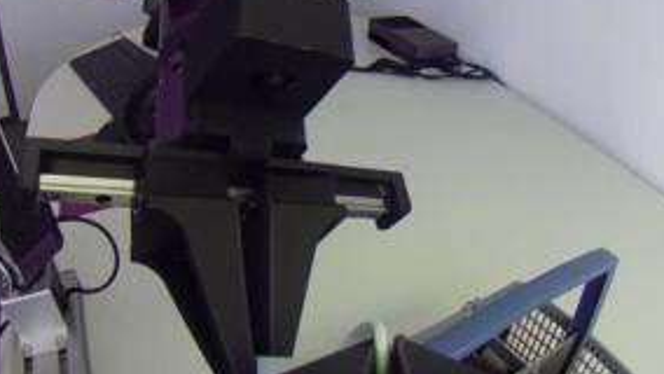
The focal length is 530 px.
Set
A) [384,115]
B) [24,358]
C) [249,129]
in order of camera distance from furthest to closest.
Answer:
1. [384,115]
2. [24,358]
3. [249,129]

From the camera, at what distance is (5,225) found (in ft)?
1.357

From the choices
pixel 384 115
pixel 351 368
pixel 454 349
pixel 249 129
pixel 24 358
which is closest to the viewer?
pixel 351 368

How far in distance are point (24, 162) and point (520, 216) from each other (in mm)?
675

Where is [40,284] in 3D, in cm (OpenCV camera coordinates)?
(-29.0, 9.1, 46.3)

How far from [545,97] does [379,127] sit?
1.209 feet

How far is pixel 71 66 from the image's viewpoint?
121.5 centimetres

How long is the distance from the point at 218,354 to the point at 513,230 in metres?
0.600

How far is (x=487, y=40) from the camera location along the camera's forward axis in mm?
1150

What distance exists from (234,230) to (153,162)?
0.122ft

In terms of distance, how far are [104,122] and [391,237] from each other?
2.015 ft

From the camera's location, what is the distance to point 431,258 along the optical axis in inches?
25.62

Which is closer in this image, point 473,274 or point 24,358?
point 24,358

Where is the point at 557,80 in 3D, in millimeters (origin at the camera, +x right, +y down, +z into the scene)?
(443, -217, 975)

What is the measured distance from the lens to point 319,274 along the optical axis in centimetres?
62.4

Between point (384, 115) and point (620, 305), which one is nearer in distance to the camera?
point (620, 305)

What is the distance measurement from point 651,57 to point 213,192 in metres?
0.841

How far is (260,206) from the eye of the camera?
0.195 meters

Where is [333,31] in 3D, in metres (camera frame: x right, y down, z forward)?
(0.000, -0.052, 0.172)

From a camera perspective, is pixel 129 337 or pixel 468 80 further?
pixel 468 80

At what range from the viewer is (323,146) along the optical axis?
0.882m

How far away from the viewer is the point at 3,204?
41.2 cm

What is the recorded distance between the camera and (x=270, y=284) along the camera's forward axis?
0.180 meters
